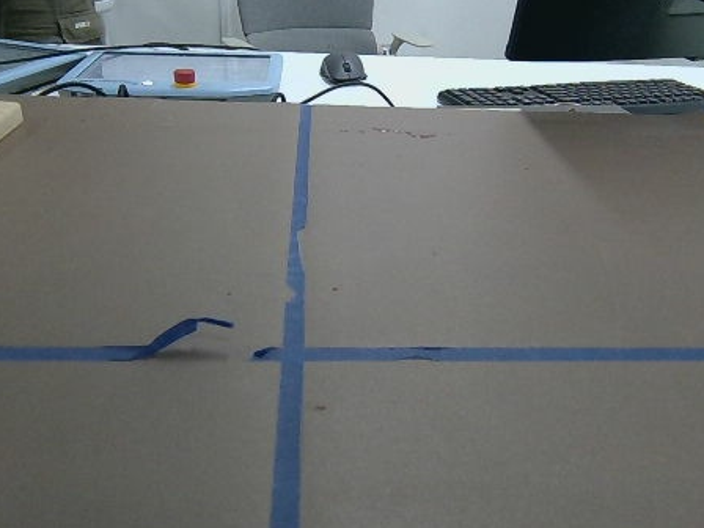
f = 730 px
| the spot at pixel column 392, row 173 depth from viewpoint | 21 in. |
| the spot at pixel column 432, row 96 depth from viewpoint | 44 in. |
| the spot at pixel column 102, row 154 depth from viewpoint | 21 in. |
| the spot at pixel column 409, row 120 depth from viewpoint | 26 in. |
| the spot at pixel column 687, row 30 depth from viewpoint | 31 in. |
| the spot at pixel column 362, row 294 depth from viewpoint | 15 in. |
